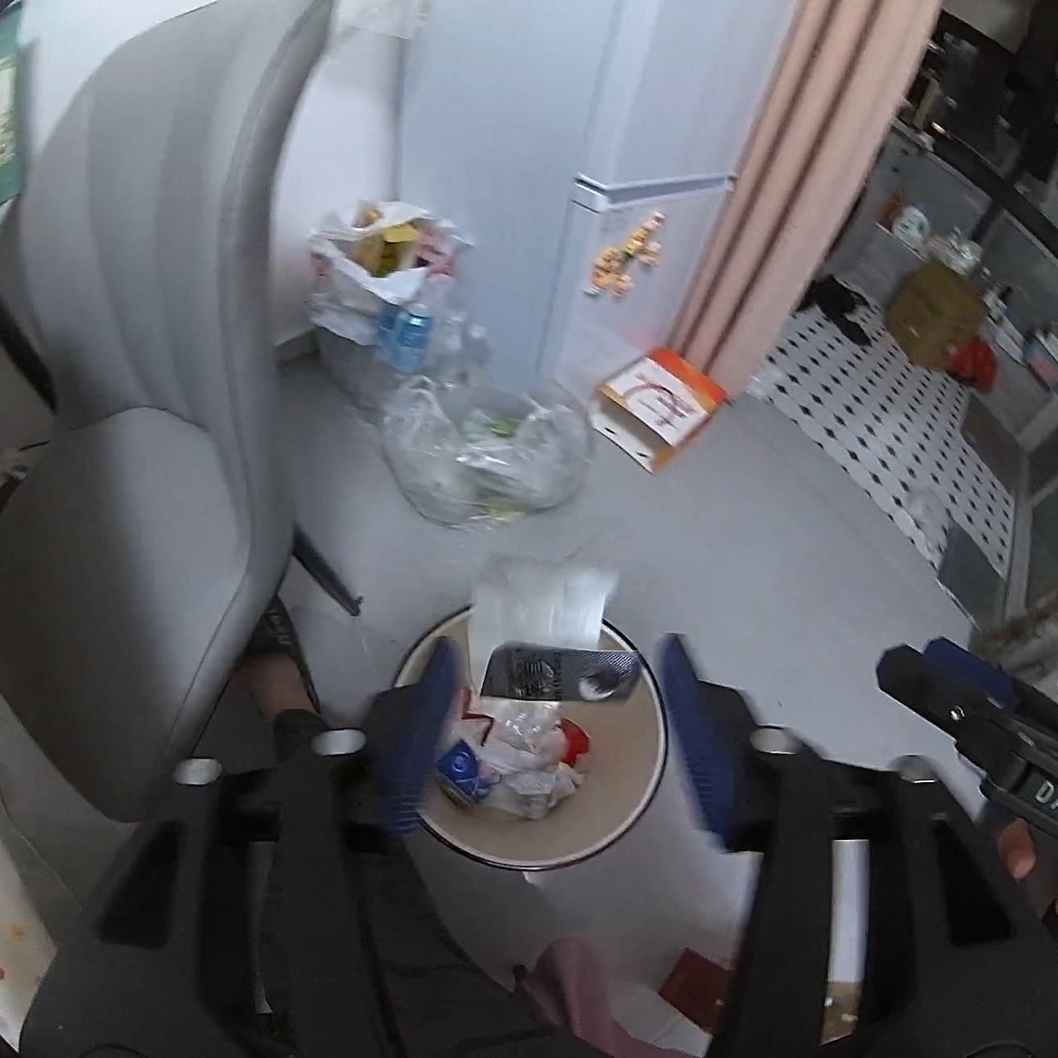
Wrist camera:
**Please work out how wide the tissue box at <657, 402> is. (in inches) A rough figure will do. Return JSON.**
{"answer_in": 9}

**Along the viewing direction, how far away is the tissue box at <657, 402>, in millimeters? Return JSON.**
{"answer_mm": 1067}

